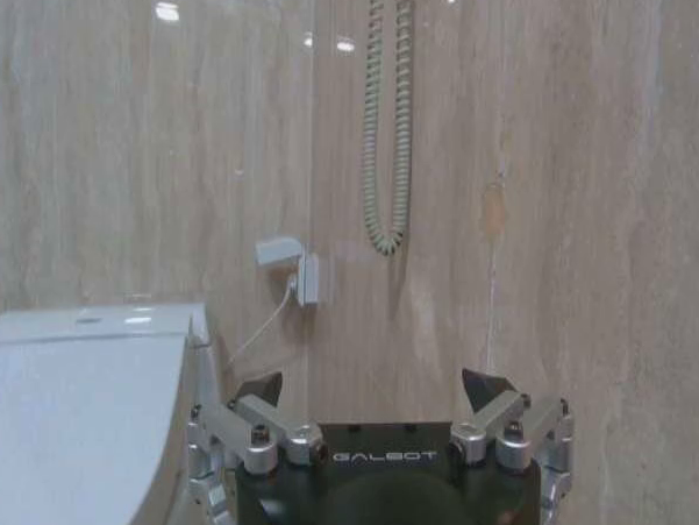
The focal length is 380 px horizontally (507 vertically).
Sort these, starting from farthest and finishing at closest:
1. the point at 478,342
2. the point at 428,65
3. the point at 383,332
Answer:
1. the point at 383,332
2. the point at 428,65
3. the point at 478,342

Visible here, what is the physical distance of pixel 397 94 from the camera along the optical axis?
45.5 cm

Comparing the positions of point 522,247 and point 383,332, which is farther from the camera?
point 383,332

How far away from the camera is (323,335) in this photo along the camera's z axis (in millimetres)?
889

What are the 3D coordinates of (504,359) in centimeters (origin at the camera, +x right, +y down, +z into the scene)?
(11.7, 5.5, 28.0)

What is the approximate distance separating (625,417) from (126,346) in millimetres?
744

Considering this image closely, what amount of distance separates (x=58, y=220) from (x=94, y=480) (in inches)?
24.09

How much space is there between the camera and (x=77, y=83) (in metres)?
0.908

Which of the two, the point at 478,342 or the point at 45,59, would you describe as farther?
the point at 45,59

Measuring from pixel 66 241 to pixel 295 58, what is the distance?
0.668 meters

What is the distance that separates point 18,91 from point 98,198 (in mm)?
234

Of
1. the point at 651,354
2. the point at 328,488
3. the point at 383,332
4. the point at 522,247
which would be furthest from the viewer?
the point at 383,332

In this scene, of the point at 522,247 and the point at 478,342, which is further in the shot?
the point at 478,342

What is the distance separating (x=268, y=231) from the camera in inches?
40.87

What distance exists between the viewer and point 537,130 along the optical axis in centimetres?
24.8

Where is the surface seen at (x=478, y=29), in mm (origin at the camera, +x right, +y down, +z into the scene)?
(110, -148, 316)

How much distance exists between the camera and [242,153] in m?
1.016

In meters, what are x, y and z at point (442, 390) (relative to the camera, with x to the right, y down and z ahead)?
(0.093, 0.095, 0.370)

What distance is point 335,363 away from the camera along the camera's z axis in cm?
78.4

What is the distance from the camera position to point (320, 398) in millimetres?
931

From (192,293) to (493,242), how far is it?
34.32 inches

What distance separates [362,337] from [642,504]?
1.498 feet

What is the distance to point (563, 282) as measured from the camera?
0.227m
